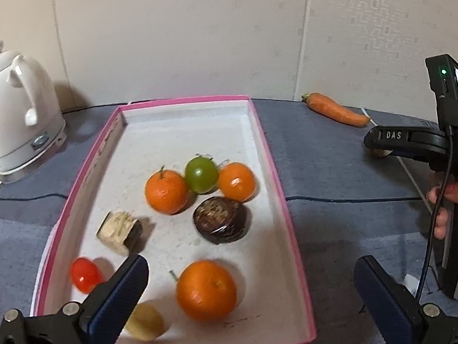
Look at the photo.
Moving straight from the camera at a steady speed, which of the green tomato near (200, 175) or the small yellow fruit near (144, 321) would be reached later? The green tomato
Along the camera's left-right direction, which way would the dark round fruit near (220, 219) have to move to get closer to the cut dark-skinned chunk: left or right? Left
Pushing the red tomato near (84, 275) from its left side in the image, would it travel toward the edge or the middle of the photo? The middle
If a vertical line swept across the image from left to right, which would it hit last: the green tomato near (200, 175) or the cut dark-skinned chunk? The green tomato
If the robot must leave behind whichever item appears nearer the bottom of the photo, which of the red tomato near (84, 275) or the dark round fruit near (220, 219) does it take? The dark round fruit
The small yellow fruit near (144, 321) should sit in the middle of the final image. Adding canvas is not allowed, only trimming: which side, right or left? Right
